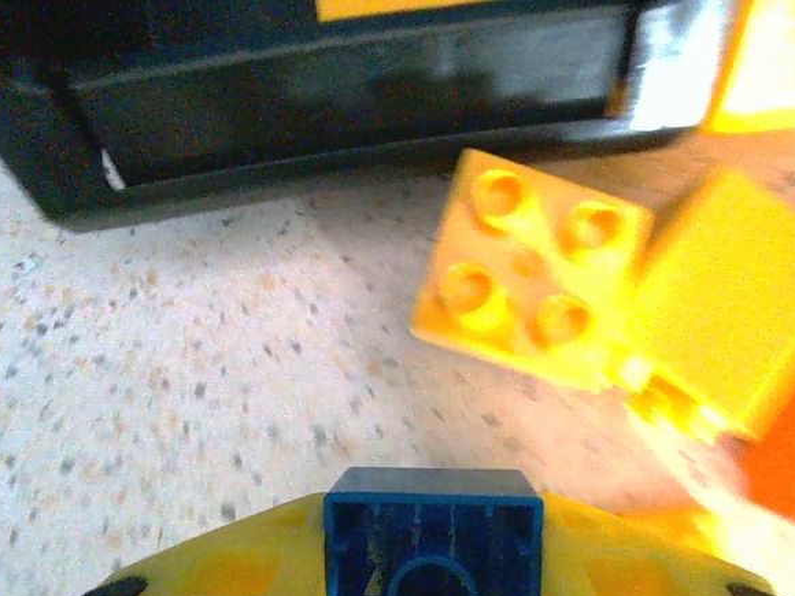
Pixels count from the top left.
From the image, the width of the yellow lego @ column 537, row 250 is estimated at 3.1 cm.
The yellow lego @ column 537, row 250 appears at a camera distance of 8.6 cm.
